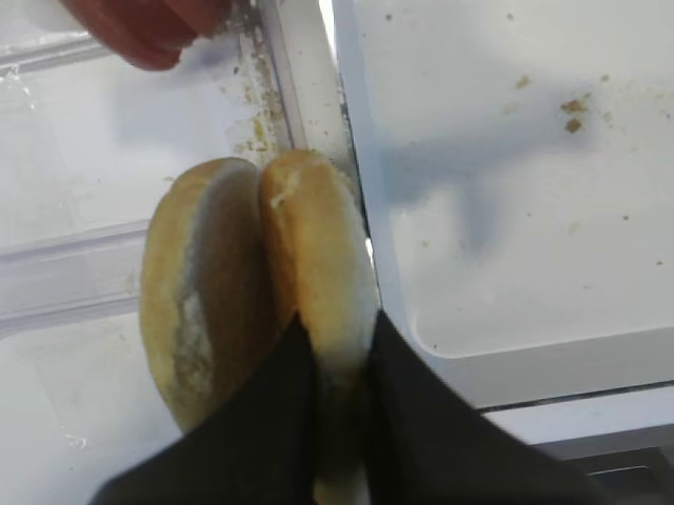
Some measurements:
Identify whichever of point <555, 427> and the bun halves @ <321, 264> lies farther from the camera.

point <555, 427>

which is deeper point <393, 449> or point <221, 120>

point <221, 120>

Tell me which of point <630, 428> and point <66, 103> sits nearer to the lens.

point <66, 103>

Tell me the distance from the camera to point <450, 204>.

about 20.0 cm

Please tell me the depth of point <348, 139> as seen from the camera.

about 19.6 cm

What's the spatial distance between the bun halves @ <321, 264> and point <66, 103>?

about 14.9 cm

